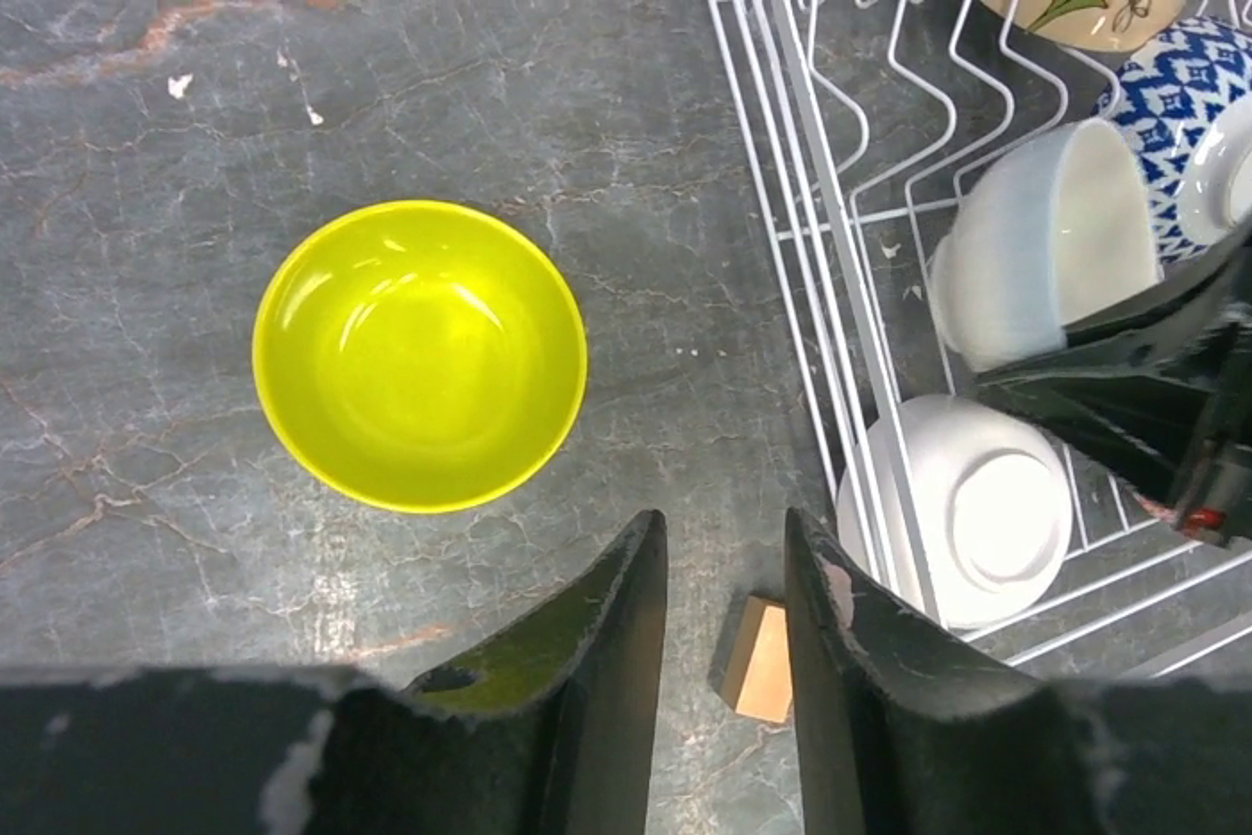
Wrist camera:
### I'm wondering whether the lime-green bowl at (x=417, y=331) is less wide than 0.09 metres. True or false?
false

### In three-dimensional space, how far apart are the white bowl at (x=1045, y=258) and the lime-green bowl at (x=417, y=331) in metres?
About 0.241 metres apart.

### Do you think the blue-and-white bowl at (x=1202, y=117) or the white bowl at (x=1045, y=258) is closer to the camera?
Pretty sure it's the white bowl.

